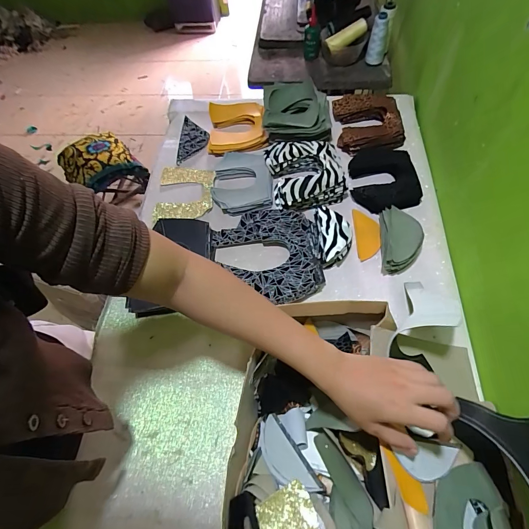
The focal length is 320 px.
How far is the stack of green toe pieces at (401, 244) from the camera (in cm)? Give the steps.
Endpoints: (393, 206), (397, 273)
Real size ≈ 12.0 cm
Size in the image = √((397 - 393)² + (273 - 206)²) = 67 px
Depth = focal length · real size / size in the image = 320 · 12.0 / 67 = 57.3 cm
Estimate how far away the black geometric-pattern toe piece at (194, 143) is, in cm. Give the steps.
Endpoints: (187, 115), (176, 164)
Real size ≈ 12.0 cm
Size in the image = √((187 - 176)² + (164 - 115)²) = 50 px
Depth = focal length · real size / size in the image = 320 · 12.0 / 50 = 76.8 cm
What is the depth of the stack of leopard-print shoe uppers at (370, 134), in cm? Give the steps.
Endpoints: (333, 117), (401, 117)
Real size ≈ 15.5 cm
Size in the image = 401 - 333 = 68 px
Depth = focal length · real size / size in the image = 320 · 15.5 / 68 = 72.9 cm
